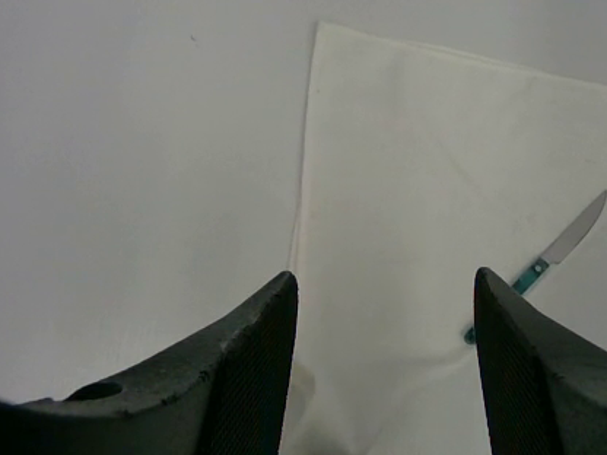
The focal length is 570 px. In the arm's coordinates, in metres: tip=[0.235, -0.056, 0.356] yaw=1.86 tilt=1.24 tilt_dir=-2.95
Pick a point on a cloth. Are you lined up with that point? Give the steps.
Cloth: pixel (453, 164)
Going straight down, the gripper lands at: (268, 367)
Offset right in the picture ~ 0.167 m
Offset up in the picture ~ 0.199 m
Picture right, in the arm's axes = (cos(yaw), sin(yaw)) = (cos(1.86), sin(1.86)) = (-0.285, 0.958)
Picture up, in the arm's axes = (-sin(yaw), cos(yaw)) = (-0.958, -0.285)
Move = offset right * picture right + offset up * picture up = 0.167 * (-0.285, 0.958) + 0.199 * (-0.958, -0.285) = (-0.238, 0.103) m
Goal = tip + move = (0.235, -0.056) + (-0.238, 0.103) = (-0.003, 0.047) m
Length of the move = sqrt((-0.238)**2 + 0.103**2) = 0.259 m
Lined up (within 0.02 m)? 0.259 >= 0.02, so no
